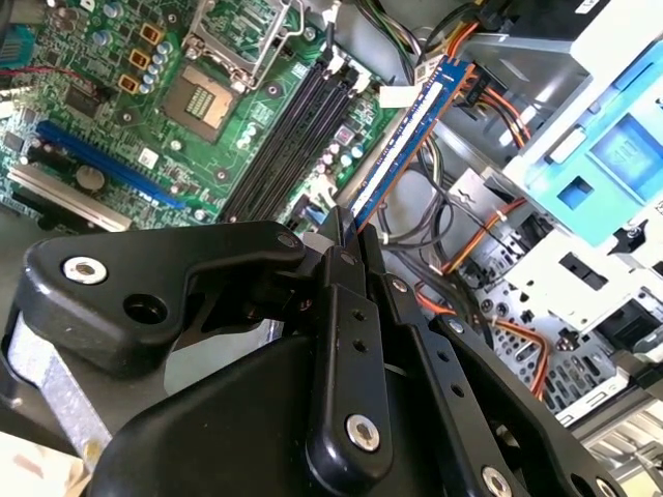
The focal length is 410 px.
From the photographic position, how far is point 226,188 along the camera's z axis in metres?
0.317

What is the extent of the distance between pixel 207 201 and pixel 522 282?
0.768 feet

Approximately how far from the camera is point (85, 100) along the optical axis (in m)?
0.284

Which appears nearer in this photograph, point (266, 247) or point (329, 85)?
point (266, 247)

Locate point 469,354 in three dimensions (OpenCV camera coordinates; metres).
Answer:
(0.036, 0.027, 0.104)

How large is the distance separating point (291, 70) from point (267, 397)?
0.836 ft

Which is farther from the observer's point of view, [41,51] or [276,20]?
[41,51]

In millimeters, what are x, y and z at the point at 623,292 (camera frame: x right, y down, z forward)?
(140, 21, 194)

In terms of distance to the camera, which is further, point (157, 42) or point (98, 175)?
point (98, 175)

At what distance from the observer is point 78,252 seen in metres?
0.072

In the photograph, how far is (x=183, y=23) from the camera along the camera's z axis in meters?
0.263

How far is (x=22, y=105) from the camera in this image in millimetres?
287

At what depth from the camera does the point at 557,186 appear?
159mm

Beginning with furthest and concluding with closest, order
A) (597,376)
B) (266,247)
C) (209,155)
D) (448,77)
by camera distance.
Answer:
(209,155) > (597,376) > (448,77) > (266,247)

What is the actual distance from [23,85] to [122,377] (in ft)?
1.014

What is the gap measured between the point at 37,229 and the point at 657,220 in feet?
1.335

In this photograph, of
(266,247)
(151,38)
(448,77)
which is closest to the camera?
(266,247)

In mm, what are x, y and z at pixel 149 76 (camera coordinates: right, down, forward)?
(-121, -115, 271)

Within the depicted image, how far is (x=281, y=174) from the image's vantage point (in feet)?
1.007

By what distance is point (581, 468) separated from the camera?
0.080m

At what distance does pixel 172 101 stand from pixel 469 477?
0.960ft

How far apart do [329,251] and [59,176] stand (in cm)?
28.1

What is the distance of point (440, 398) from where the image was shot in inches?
3.07
